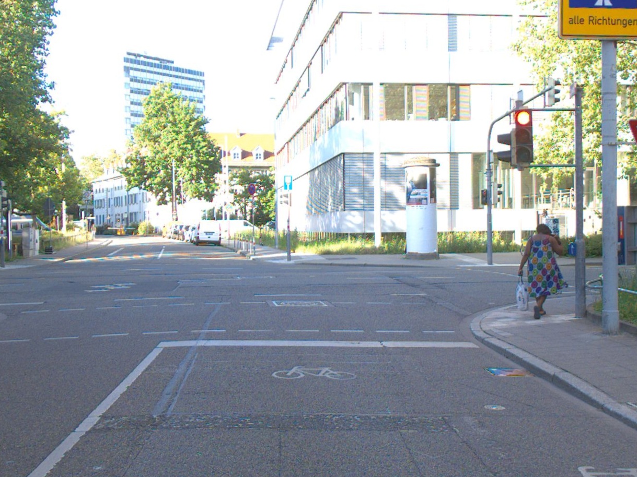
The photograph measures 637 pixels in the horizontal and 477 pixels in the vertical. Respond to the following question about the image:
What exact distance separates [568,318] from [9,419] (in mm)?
9056

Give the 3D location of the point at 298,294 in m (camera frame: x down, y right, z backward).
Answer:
(1.17, -0.44, -18.59)

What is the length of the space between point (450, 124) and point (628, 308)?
36.2 m

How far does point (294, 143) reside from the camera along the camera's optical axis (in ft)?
243

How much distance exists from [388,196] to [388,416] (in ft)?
133

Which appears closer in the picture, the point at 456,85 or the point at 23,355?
the point at 23,355

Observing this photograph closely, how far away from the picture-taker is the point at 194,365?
9.50 metres

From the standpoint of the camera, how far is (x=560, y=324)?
1251 cm

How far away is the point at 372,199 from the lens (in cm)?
4727

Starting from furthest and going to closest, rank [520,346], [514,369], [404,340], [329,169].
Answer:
[329,169]
[404,340]
[520,346]
[514,369]

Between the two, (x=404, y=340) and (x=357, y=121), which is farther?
(x=357, y=121)

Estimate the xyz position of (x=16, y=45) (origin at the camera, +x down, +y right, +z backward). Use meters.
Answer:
(-7.03, -11.50, -32.15)

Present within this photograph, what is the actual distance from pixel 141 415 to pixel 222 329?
5.36 metres

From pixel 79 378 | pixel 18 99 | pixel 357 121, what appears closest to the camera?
pixel 79 378

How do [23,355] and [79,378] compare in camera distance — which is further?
[23,355]

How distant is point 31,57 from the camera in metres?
36.5

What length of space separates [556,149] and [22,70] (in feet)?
76.4

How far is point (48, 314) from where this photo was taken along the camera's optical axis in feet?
51.9

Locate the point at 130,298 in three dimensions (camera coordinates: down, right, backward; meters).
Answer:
(1.23, -4.05, -18.20)

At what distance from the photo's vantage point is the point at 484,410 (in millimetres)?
7377

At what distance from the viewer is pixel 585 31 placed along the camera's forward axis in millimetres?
11097

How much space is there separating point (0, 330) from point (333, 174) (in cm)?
3829

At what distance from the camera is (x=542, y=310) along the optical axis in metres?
14.3
